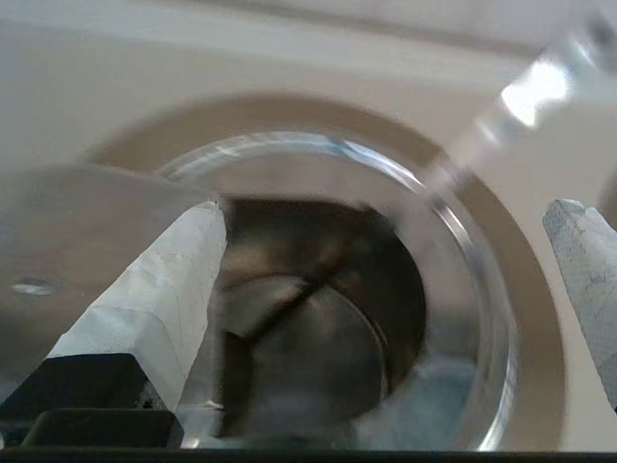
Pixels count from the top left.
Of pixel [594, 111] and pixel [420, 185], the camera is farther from pixel [594, 111].
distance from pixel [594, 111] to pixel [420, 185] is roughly 190 mm
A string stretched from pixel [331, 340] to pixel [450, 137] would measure 176 mm.
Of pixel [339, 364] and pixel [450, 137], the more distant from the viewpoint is pixel [450, 137].
